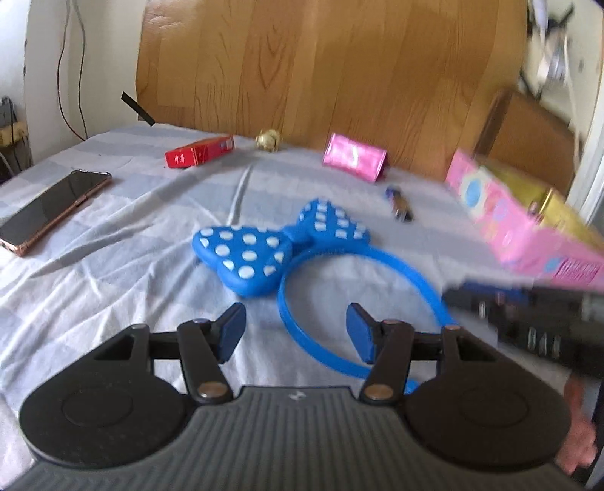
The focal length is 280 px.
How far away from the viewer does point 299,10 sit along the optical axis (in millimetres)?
352

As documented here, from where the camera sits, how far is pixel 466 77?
38.8cm

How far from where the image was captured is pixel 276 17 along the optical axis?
1.192 feet

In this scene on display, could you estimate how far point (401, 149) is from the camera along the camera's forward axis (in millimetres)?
500

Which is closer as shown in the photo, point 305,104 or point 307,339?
point 307,339

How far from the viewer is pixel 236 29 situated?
379mm

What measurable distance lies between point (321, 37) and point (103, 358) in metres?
0.501

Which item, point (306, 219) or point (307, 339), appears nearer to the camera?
point (307, 339)

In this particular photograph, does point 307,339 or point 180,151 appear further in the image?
point 180,151

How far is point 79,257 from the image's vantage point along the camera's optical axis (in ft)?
0.592

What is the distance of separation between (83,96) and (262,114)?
441 millimetres

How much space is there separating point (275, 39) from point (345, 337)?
46.4 cm

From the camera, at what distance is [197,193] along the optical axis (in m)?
0.290

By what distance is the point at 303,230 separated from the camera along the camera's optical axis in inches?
9.33

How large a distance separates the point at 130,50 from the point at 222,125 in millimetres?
277

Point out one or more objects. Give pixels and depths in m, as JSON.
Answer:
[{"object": "blue polka-dot bow headband", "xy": [260, 253], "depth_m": 0.199}, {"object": "wooden headboard", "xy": [321, 68], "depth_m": 0.415}, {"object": "wrinkled grey-striped sheet", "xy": [113, 241], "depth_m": 0.204}]

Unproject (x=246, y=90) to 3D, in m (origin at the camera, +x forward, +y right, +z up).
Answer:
(0.449, -0.088, 0.272)

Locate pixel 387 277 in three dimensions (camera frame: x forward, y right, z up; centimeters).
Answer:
(22.7, 7.7, -2.9)
